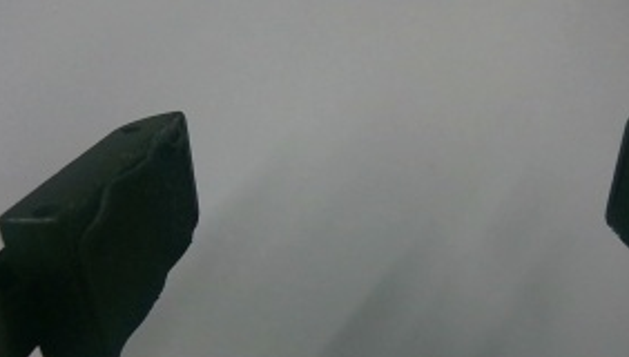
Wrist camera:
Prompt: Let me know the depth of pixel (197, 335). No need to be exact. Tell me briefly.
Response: Estimated at 14cm.

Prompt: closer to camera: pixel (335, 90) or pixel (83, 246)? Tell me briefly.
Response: The closer one is pixel (83, 246).

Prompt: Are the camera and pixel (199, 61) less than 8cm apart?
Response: Nope.

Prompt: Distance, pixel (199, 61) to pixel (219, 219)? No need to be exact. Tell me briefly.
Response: I get 8cm.

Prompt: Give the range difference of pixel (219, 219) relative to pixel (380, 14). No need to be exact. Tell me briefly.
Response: Something like -4cm.

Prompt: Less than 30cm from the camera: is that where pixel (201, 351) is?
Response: Yep.

